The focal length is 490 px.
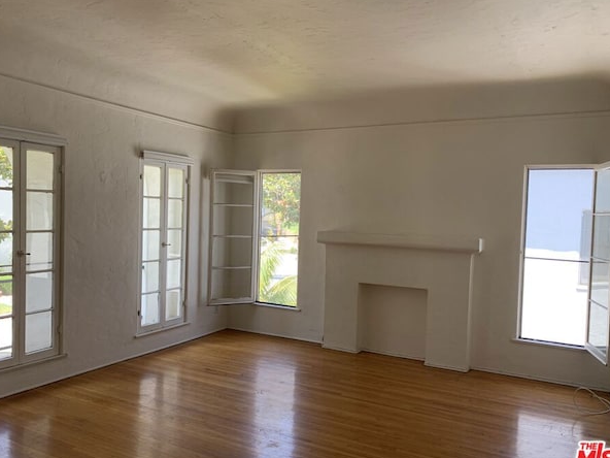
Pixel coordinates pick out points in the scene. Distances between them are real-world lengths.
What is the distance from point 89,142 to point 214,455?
130 inches

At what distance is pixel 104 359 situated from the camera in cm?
524

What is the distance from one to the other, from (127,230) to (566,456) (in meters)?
4.58

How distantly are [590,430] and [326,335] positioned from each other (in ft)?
10.1

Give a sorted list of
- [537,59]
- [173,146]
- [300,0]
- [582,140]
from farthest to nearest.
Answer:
[173,146] → [582,140] → [537,59] → [300,0]

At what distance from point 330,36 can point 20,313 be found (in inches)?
142

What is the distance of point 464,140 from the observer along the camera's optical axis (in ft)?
18.5

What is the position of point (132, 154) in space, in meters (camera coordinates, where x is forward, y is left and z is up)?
(5.46, 1.92, 0.83)

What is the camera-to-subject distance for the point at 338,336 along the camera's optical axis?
620cm

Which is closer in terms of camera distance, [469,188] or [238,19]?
[238,19]

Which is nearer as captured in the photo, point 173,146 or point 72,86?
point 72,86

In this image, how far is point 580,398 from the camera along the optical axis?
4.75 metres

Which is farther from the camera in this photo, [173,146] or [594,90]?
[173,146]

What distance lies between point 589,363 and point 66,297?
209 inches

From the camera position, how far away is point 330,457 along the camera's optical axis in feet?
11.1

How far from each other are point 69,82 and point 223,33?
182 centimetres

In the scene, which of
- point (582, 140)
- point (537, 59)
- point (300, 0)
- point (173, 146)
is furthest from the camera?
point (173, 146)

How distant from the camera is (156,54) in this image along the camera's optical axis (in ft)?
14.7

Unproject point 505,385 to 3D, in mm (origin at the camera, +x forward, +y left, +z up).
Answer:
(5063, -2060, -1606)

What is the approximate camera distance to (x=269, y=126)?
6.76 m

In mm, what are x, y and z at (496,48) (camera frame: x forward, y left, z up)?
(4026, -1553, 1462)

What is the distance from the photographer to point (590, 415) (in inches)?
171

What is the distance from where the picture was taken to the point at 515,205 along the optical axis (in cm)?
537
